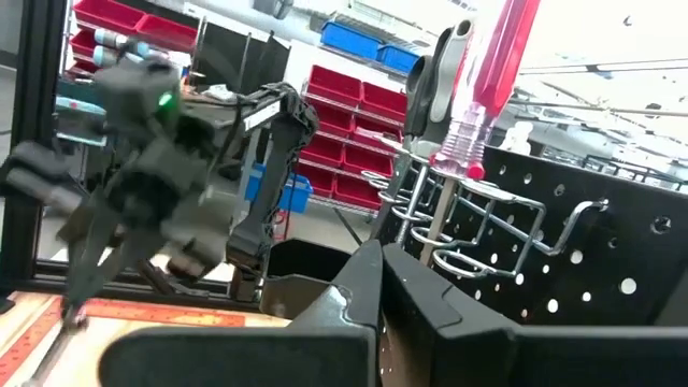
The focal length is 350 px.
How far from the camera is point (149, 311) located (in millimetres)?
594

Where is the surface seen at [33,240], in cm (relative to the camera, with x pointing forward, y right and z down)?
(54.7, -49.8, 7.3)

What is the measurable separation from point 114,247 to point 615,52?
4695mm

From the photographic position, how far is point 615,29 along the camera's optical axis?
3.518 m

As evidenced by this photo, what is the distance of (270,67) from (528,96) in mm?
3643

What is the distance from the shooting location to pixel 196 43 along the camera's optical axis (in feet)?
12.055

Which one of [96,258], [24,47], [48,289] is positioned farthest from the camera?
[48,289]

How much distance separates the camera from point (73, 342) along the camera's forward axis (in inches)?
19.38

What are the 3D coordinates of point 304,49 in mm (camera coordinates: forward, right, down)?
(3820, -454, -1600)

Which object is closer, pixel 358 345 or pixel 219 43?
pixel 358 345

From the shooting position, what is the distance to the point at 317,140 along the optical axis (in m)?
3.492

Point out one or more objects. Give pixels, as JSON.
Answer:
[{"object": "red-handled screwdriver", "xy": [497, 75]}]

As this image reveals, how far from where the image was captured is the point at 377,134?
360.4cm

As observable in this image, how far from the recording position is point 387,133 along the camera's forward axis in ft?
12.036

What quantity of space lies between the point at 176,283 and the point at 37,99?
364 millimetres

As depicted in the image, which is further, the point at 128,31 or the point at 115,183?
the point at 128,31

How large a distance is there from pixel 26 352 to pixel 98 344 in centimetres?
7.8

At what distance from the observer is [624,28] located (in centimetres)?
346.3
